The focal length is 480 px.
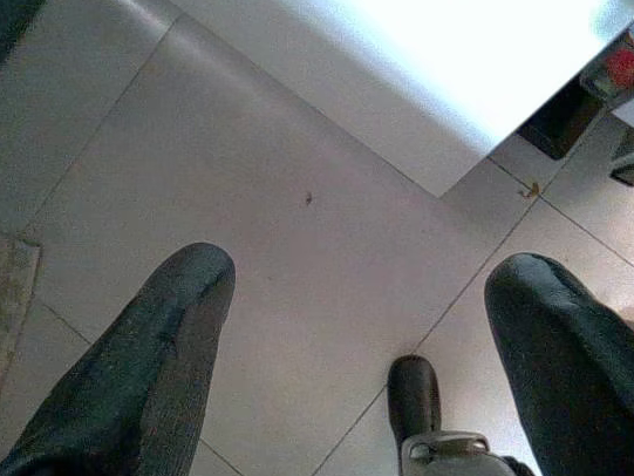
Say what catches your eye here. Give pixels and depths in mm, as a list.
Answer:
- floor tiles (243, 236): 701 mm

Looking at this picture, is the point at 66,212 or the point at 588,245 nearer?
the point at 588,245

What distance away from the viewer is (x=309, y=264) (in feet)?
2.234

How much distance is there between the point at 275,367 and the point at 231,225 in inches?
8.48

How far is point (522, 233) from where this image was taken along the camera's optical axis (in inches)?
25.33

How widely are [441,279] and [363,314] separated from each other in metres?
0.118

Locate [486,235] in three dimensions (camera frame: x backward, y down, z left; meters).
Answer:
(-0.647, -0.004, -0.233)

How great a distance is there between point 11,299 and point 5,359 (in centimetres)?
9.4

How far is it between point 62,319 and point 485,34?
2.441 feet

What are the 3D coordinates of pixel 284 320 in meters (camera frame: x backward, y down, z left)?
(-0.681, 0.119, 0.047)

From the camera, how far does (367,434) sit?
650mm

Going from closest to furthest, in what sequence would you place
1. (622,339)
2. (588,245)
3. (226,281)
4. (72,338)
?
(622,339) < (226,281) < (588,245) < (72,338)

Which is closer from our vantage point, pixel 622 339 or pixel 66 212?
pixel 622 339

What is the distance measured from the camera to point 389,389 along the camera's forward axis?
641 millimetres

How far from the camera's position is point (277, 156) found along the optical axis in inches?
27.51

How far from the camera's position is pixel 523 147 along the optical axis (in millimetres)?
652

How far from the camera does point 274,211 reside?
69.5cm

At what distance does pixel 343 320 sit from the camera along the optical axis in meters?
0.668
